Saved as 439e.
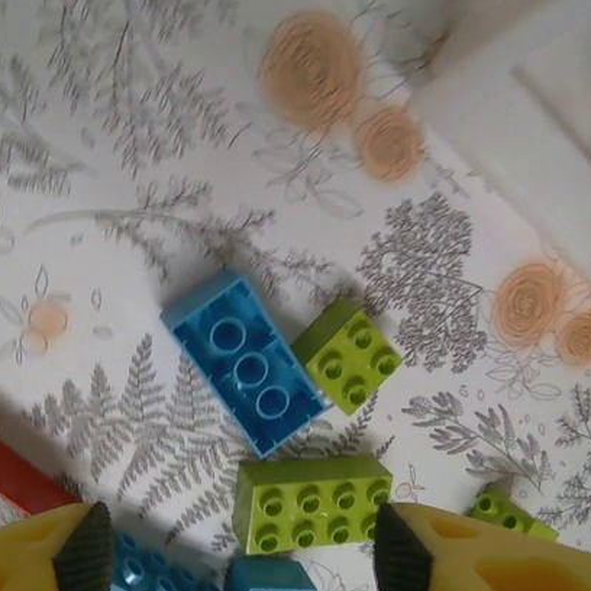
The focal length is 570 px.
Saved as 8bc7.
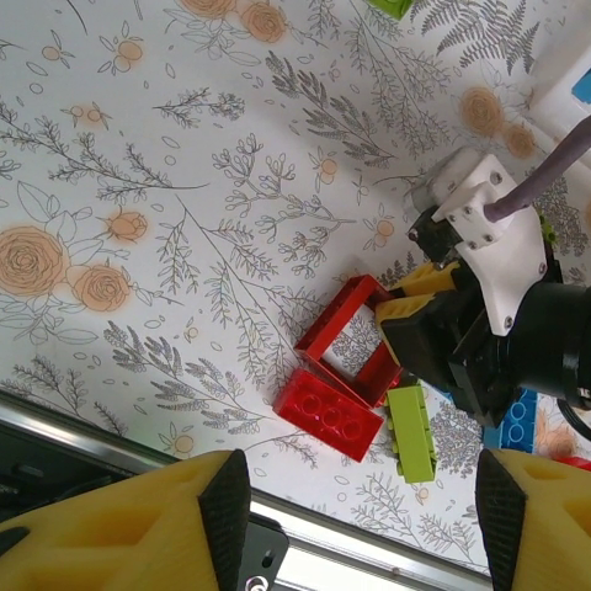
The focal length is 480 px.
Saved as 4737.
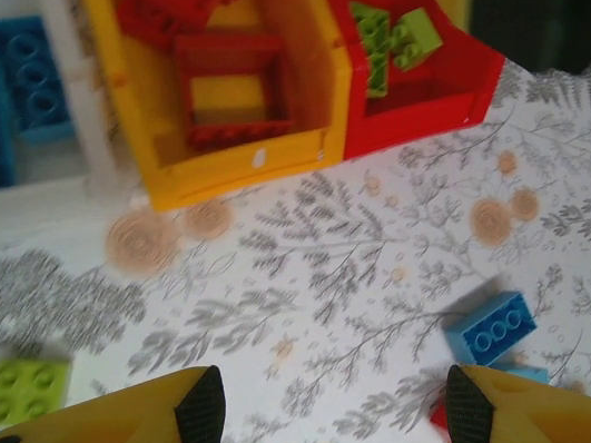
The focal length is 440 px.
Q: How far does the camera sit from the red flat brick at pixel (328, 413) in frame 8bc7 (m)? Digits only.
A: 0.303
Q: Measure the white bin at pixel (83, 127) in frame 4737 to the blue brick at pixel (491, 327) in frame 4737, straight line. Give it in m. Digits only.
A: 0.282
